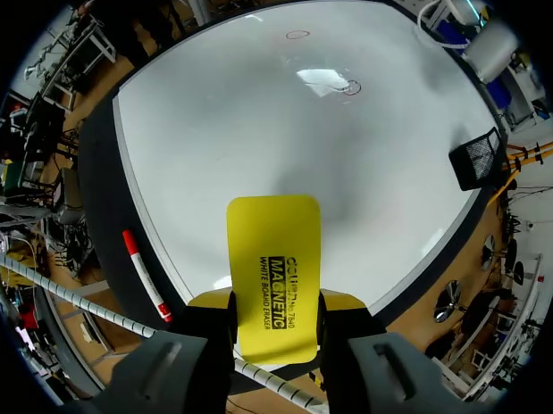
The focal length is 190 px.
How far apart, point to point, are the whiteboard seen at (255, 134) and the marker seen at (146, 275) (millimetres)? Just the number.
239
Going by depth from the camera, is the eraser seen at (274, 259) the nearer one relative to the marker seen at (146, 275)? Write 1 for yes and 0 for no.
1
Looking at this photo, what's the depth of the point at (297, 291) (millimetres)? Just the number.
86
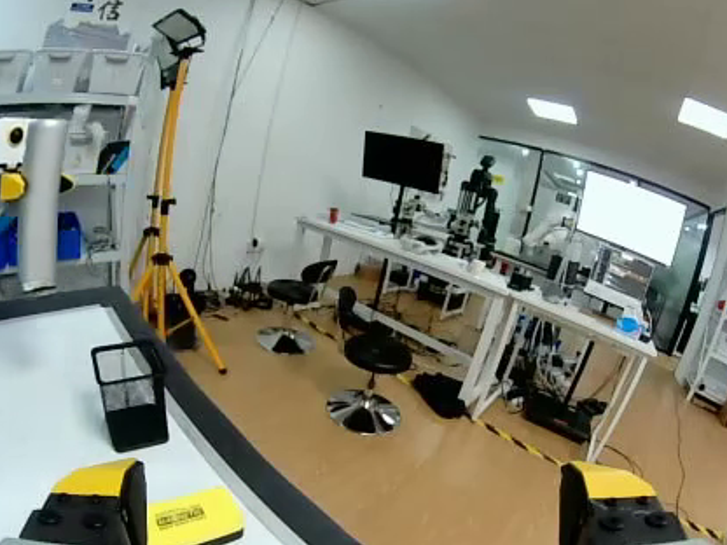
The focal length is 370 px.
How far apart, point to point, are the probe seen at (44, 203) and the eraser seen at (191, 523) (millimetres)? Just the number.
343
Going by depth from the camera, is the probe seen at (44, 203) the nearer one relative to the eraser seen at (191, 523)? Write 1 for yes and 0 for no.
0
Looking at this photo, what's the depth of the point at (448, 86) (millimetres)? Just the number.
4337
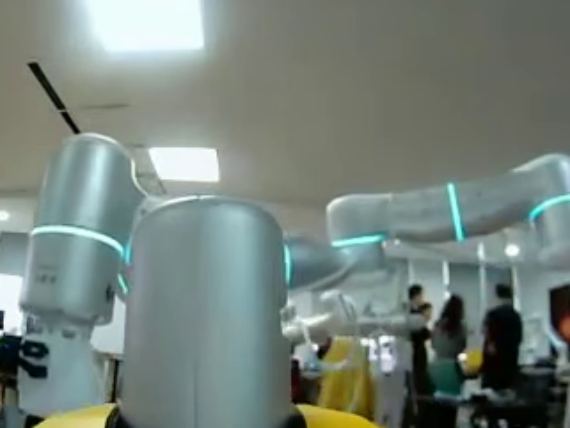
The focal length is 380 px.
How far apart, point to point, are the point at (0, 50) and the point at (80, 343) (millimetres)? Just the number.
2507
Going by depth from the camera, is the point at (0, 50) the nearer one relative to the point at (80, 343)? Write 1 for yes and 0 for no.
0
Looking at this photo, what's the depth of the point at (27, 71) (millimetres)? Just the number.
2008
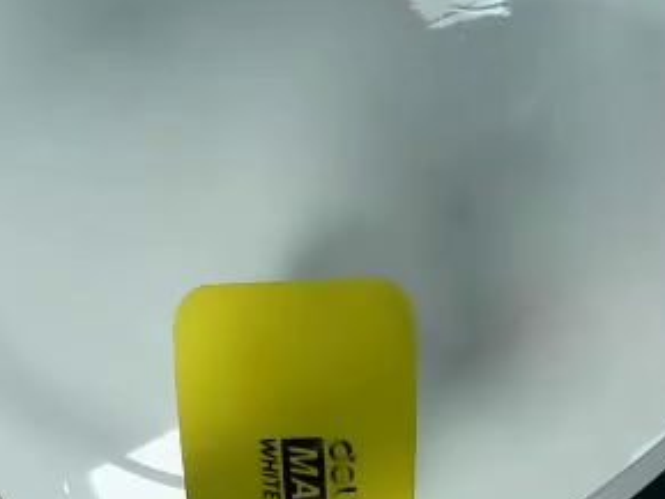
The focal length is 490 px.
How far apart, point to point, are the yellow eraser seen at (293, 447) and the point at (231, 490) (millimetres)? Just the number.
15
Going by depth from the camera, is the point at (265, 26) the nearer one relative to the yellow eraser seen at (293, 447)? Write 1 for yes and 0 for no.
0
Looking at this photo, what's the depth of the point at (562, 329) (millimetres)? Just the number.
200
